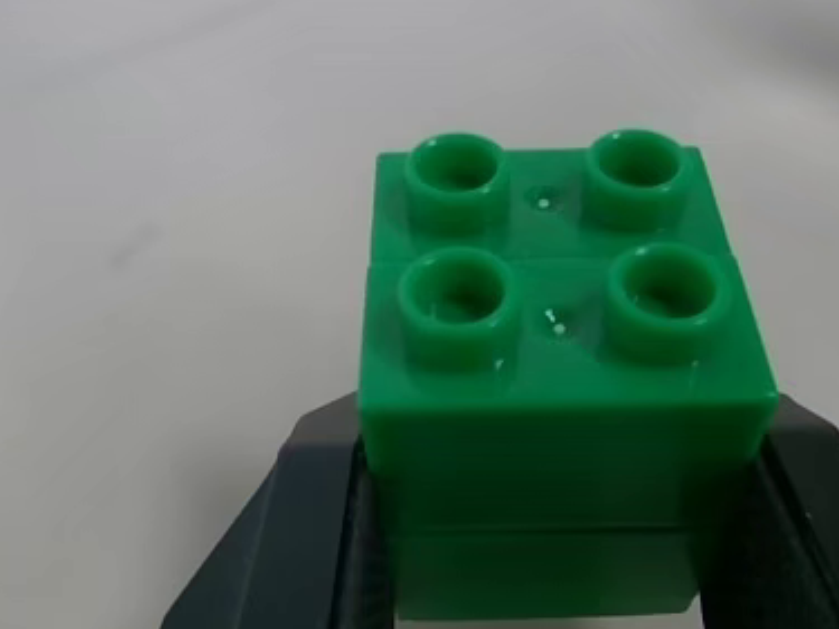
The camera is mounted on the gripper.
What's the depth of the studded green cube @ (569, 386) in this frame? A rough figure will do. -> 7cm
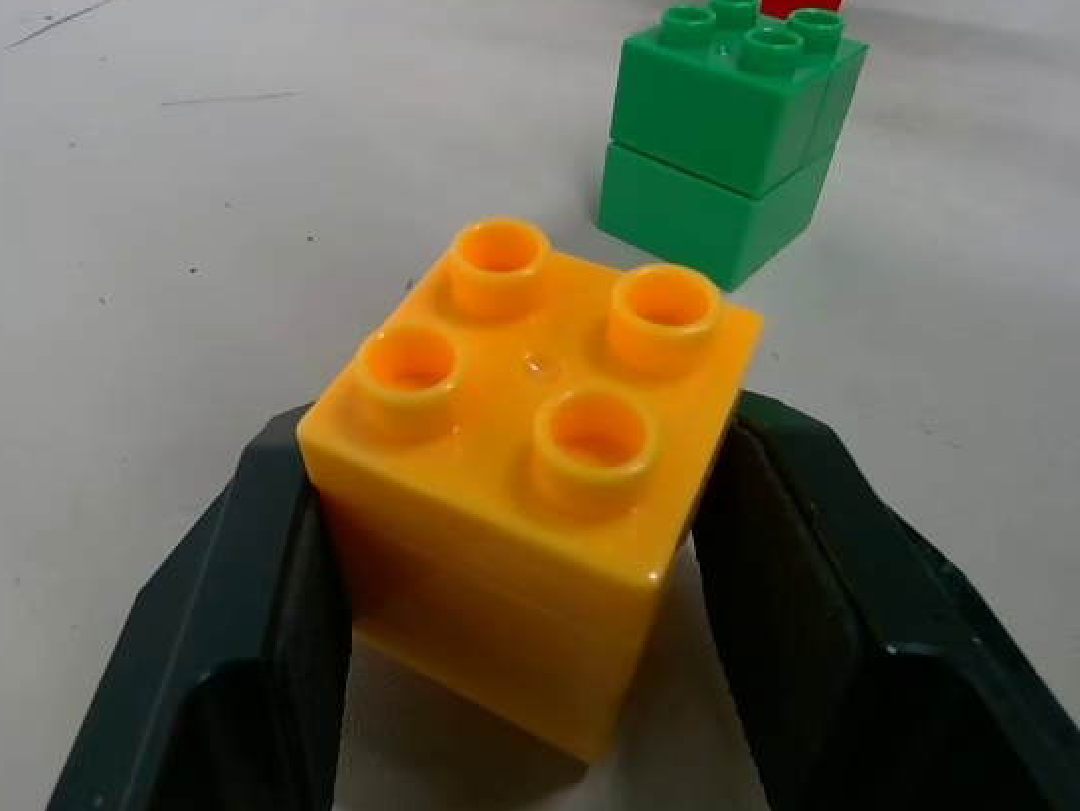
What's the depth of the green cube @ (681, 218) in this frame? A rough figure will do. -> 14cm
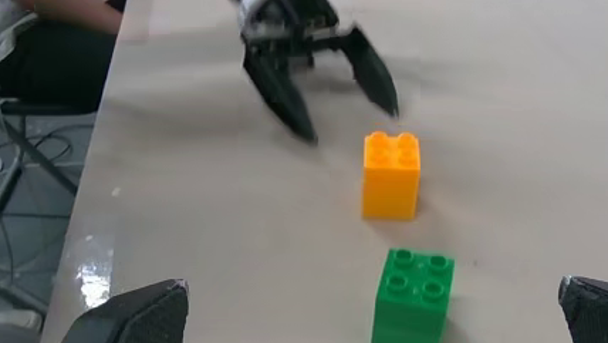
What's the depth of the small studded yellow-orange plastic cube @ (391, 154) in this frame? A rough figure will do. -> 31cm
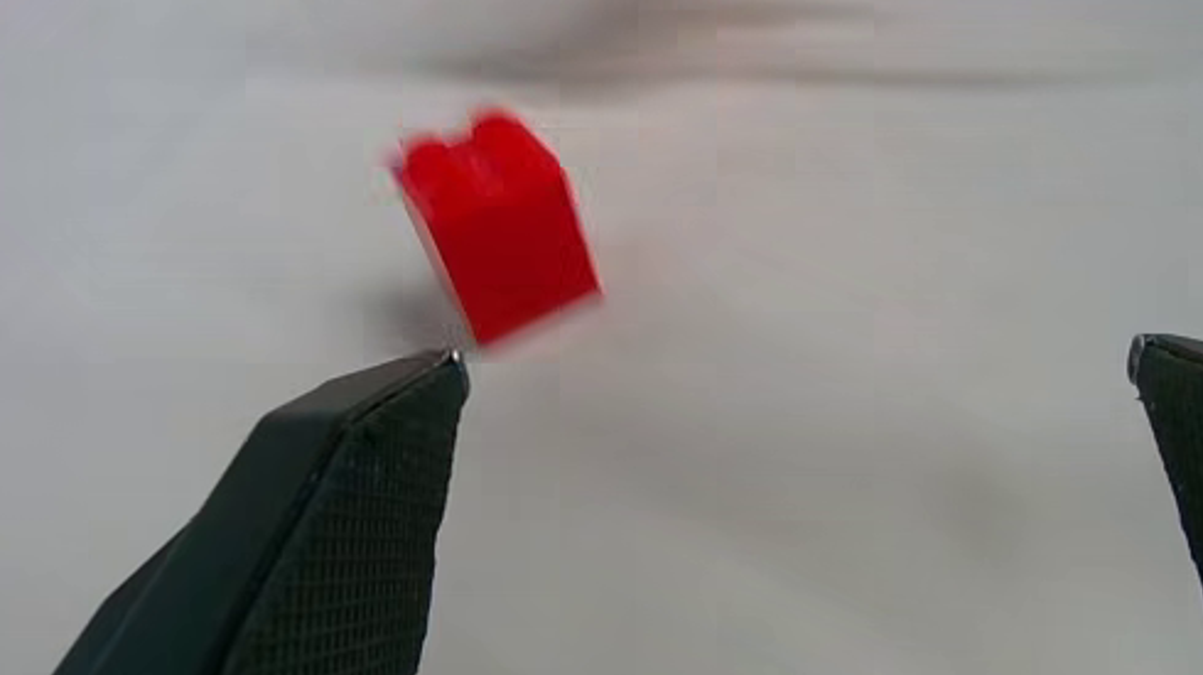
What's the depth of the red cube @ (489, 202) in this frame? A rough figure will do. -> 20cm
